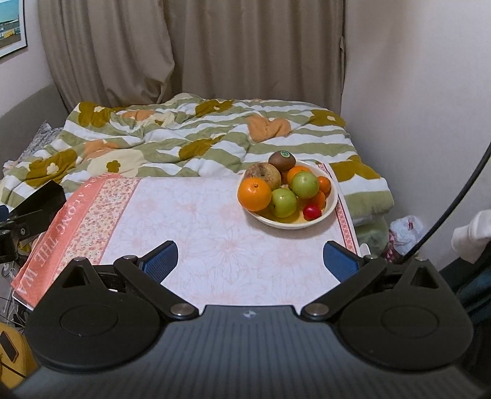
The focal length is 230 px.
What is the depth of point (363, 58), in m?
0.951
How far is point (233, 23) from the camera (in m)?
1.146
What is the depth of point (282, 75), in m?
1.392
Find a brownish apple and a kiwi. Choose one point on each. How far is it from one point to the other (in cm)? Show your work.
Brownish apple: pixel (266, 173), depth ≈ 43.6 cm
Kiwi: pixel (282, 160), depth ≈ 46.6 cm
Gap across the image ≈ 4.7 cm
Depth gap = 46.6 − 43.6 = 3.0 cm
Distance = √(gap across the image² + depth gap²) = √(4.7² + 3.0²) = 5.6 cm
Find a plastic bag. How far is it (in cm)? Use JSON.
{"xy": [404, 230], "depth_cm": 70.3}
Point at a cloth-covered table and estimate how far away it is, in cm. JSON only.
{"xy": [199, 232], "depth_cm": 41.1}
